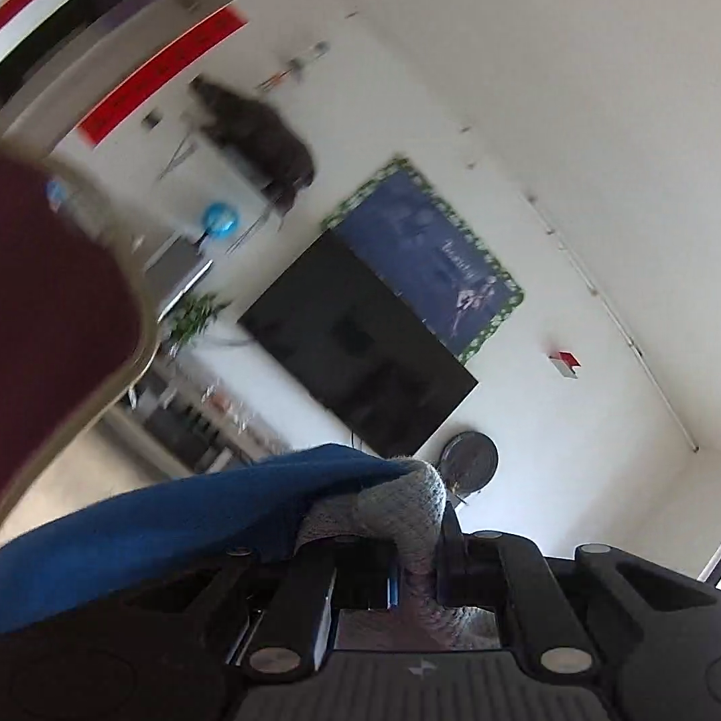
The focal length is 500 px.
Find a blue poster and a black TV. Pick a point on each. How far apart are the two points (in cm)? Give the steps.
Blue poster: at (433, 260), depth ≈ 270.0 cm
Black TV: at (360, 354), depth ≈ 261.0 cm
Gap in the image plane ≈ 66.4 cm
Depth gap = 270.0 − 261.0 = 9.0 cm
Total distance = √(gap in the image plane² + depth gap²) = √(66.4² + 9.0²) = 67.0 cm
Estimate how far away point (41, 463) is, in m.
0.417
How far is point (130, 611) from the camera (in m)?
0.065
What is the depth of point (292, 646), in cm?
6.2
